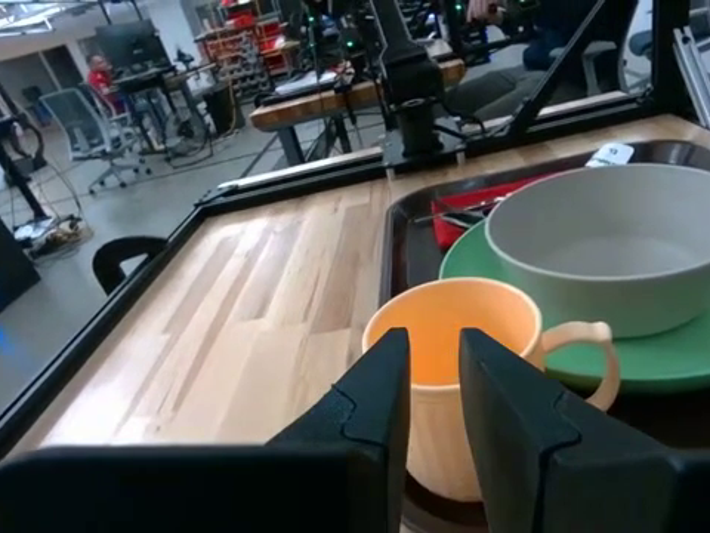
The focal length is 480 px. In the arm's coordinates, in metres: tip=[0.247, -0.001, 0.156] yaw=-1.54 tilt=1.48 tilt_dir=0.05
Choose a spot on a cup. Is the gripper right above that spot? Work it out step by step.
Cup: at (450, 304)
Spot straight below the gripper: below the picture
Error right in the picture ≈ 0.002 m
Error up in the picture ≈ 0.138 m
Picture right, in the arm's axes = (cos(yaw), sin(yaw)) = (cos(-1.54), sin(-1.54)) = (0.031, -1.000)
Picture up, in the arm's axes = (-sin(yaw), cos(yaw)) = (1.000, 0.031)
Move = error right · picture right + error up · picture up = 0.002 · (0.031, -1.000) + 0.138 · (1.000, 0.031) = (0.138, 0.002) m
New position = tip + move = (0.247, -0.001) + (0.138, 0.002) = (0.385, 0.001) m
Length of the move = √(0.138² + 0.002²) = 0.138 m
Lined up (within 0.02 m)? 0.138 ≥ 0.02, so no
